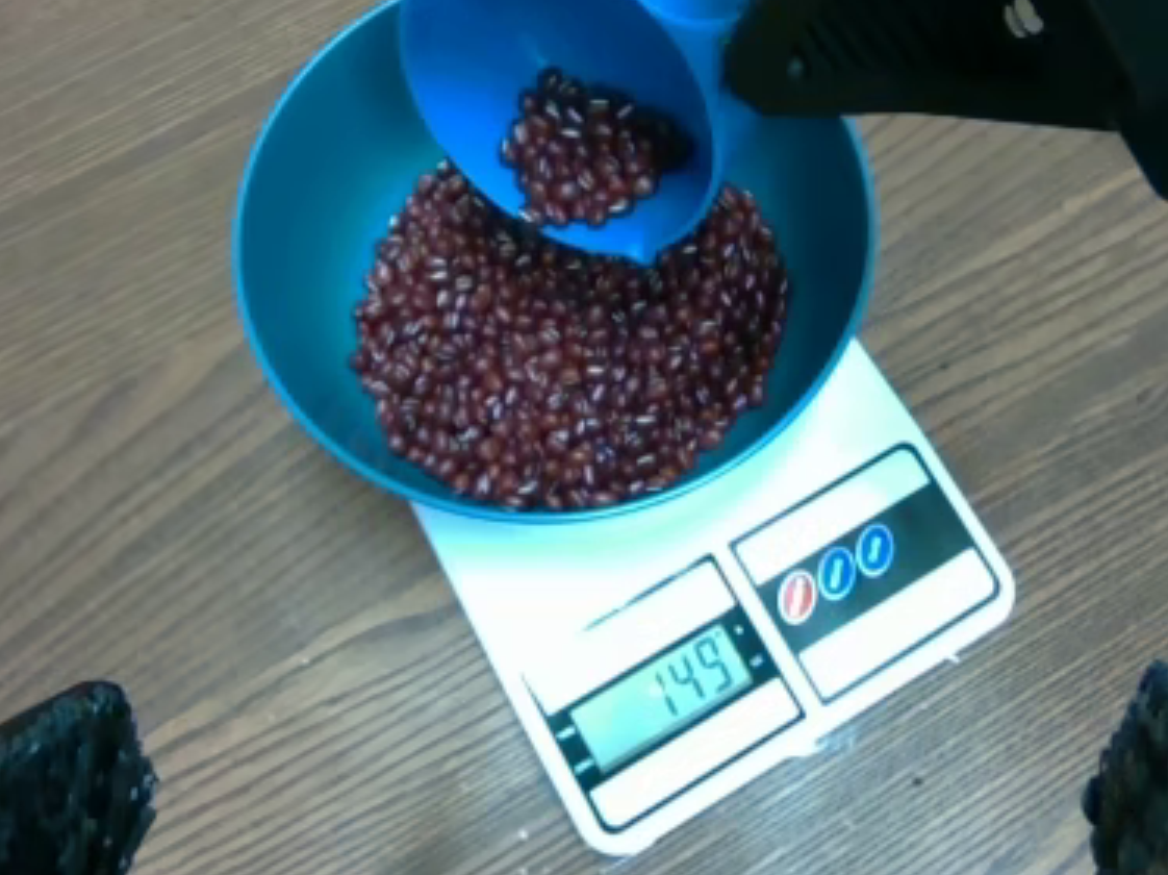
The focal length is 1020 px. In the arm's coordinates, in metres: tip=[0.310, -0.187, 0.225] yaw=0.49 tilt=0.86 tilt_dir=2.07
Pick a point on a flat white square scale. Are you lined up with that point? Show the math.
Flat white square scale: at (529, 604)
Where the gripper would land, going straight down: (642, 788)
Error right in the image ~ -0.035 m
Error up in the image ~ 0.051 m
Image right, in the arm's axes = (cos(yaw), sin(yaw)) = (cos(0.49), sin(0.49)) = (0.882, 0.471)
Image up, in the arm's axes = (-sin(yaw), cos(yaw)) = (-0.471, 0.882)
Move = error right * image right + error up * image up = -0.035 * (0.882, 0.471) + 0.051 * (-0.471, 0.882) = (-0.055, 0.028) m
Goal = tip + move = (0.310, -0.187) + (-0.055, 0.028) = (0.255, -0.159) m
Distance to move = sqrt((-0.055)**2 + 0.028**2) = 0.062 m
Lined up (within 0.02 m)? 0.062 >= 0.02, so no
